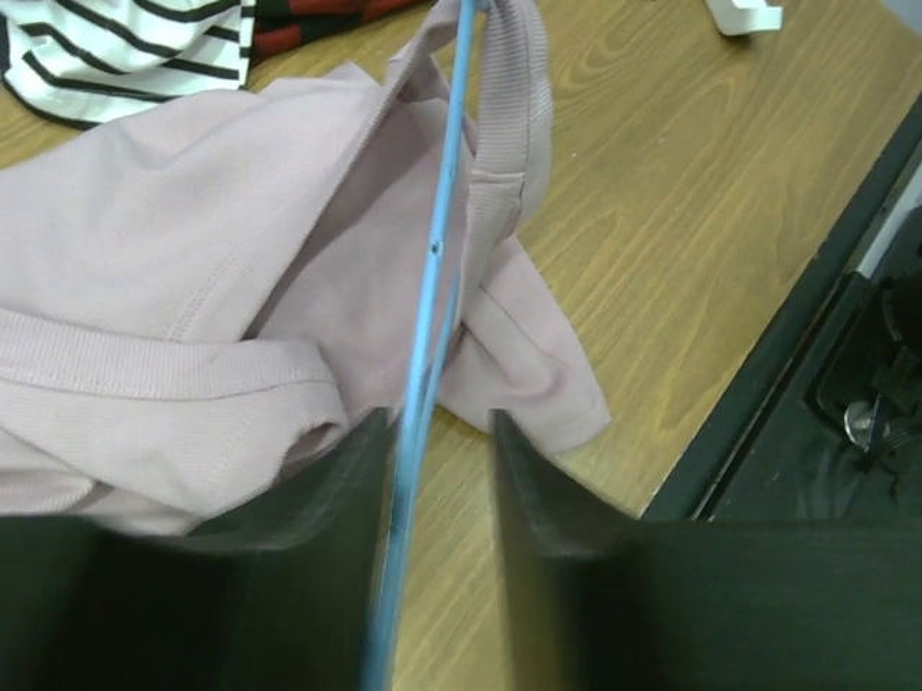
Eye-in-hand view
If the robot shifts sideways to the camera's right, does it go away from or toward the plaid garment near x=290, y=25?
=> away from
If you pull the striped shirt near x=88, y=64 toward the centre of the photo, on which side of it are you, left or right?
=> right
